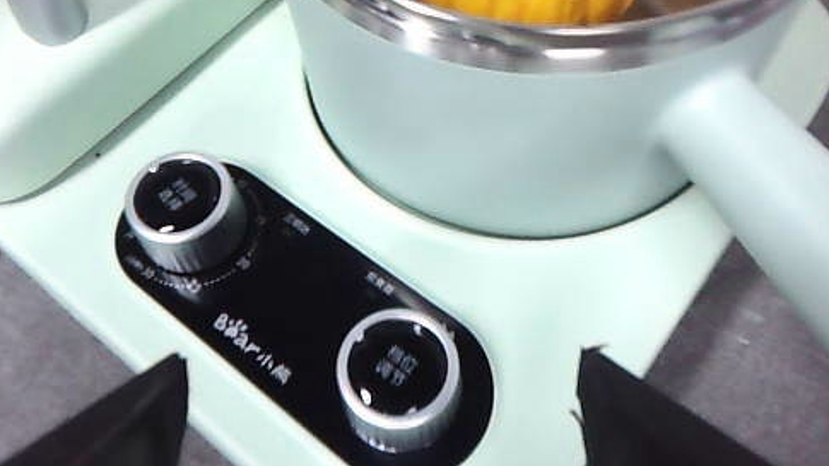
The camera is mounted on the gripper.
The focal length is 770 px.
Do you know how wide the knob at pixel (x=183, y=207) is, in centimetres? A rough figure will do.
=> 3
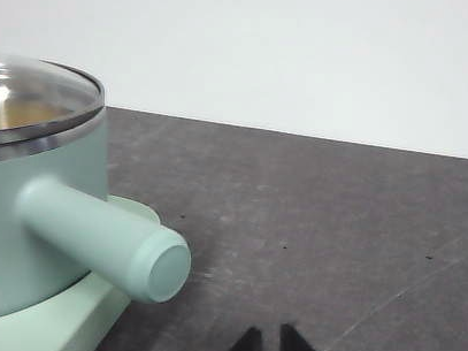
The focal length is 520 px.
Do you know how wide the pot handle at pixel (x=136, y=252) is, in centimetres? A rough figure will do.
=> 3
